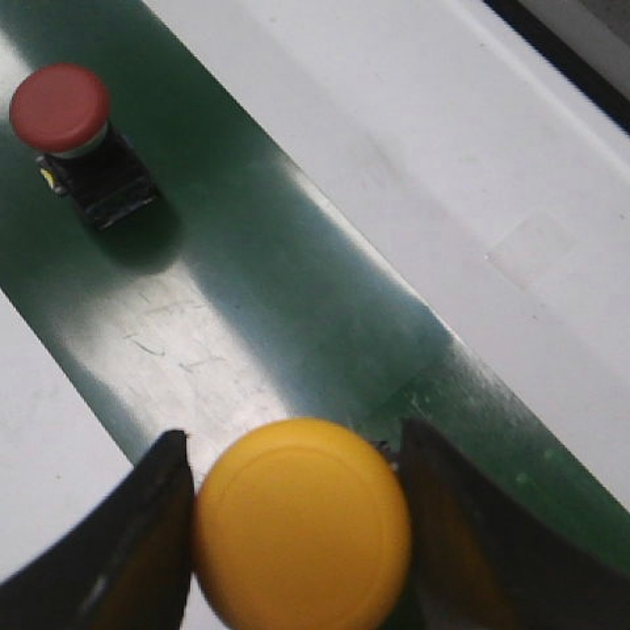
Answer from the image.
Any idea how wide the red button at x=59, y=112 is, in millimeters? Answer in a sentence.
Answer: Width-wise, the red button at x=59, y=112 comes in at 38 millimeters.
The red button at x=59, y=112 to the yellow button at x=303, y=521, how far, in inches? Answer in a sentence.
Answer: A string stretched from the red button at x=59, y=112 to the yellow button at x=303, y=521 would measure 8.3 inches.
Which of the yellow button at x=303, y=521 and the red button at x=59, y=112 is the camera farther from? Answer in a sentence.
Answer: Of the yellow button at x=303, y=521 and the red button at x=59, y=112, the one sitting further away is the red button.
